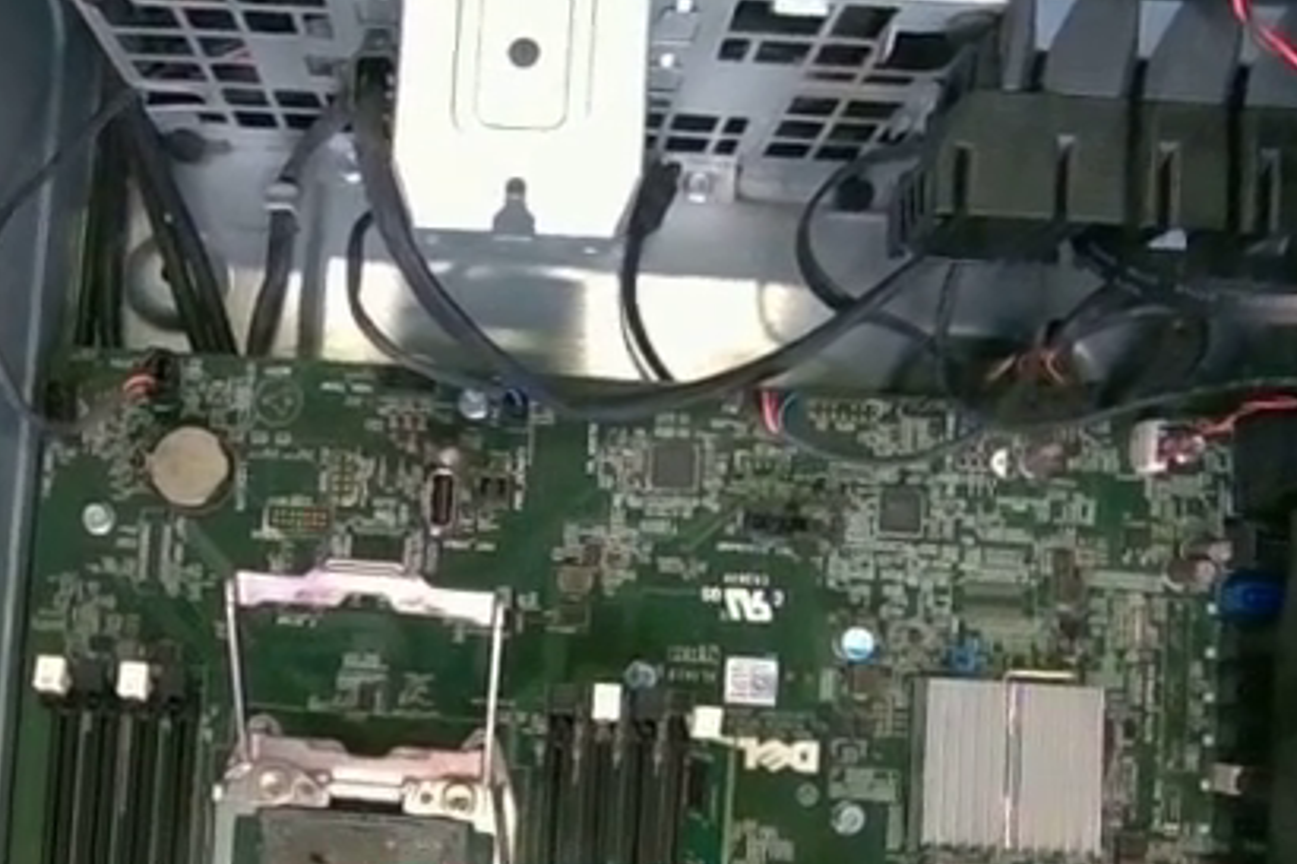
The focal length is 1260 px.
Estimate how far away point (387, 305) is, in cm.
33.7
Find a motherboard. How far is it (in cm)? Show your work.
Pixel: (365, 621)
Endpoints: (16, 772), (1212, 782)
Size in pixels = √((1212 − 16)² + (782 − 772)²) = 1196 px
Physical size ≈ 30.2 cm
Distance = focal length × physical size ÷ size in pixels = 1260 × 30.2 ÷ 1196 = 31.8 cm
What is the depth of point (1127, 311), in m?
0.303
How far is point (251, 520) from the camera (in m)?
0.322
